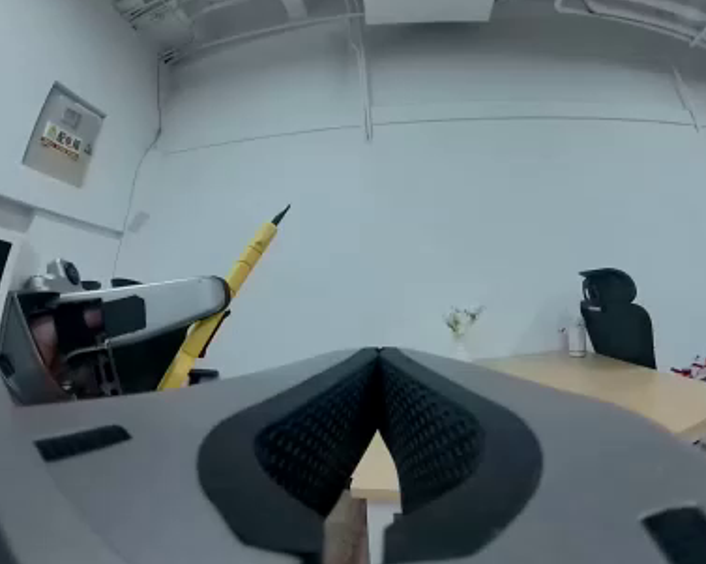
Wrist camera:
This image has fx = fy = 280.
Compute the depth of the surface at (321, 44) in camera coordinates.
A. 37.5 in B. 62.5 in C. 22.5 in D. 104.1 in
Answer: B
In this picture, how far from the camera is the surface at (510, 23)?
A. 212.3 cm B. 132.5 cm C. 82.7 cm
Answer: B
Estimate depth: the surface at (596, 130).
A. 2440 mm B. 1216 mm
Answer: B
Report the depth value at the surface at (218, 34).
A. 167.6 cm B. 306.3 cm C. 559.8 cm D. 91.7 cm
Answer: A
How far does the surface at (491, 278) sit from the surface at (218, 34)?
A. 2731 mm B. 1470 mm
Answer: A
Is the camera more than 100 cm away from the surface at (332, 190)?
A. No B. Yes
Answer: B
